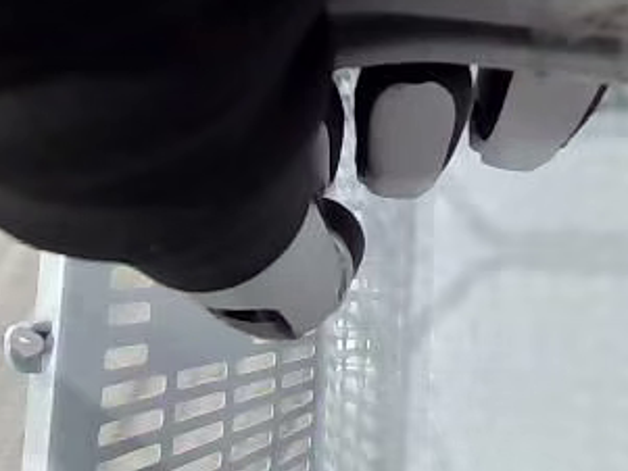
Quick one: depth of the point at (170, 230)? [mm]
69
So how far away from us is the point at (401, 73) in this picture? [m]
0.087
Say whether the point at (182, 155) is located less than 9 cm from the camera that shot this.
yes
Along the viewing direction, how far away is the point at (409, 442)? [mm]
354
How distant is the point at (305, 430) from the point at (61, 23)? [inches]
13.2
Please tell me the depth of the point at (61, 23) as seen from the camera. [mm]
46
